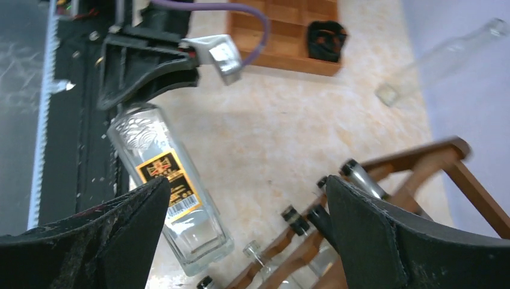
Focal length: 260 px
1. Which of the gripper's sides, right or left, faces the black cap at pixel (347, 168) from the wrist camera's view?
right
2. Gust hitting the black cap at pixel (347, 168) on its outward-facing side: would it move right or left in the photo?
left
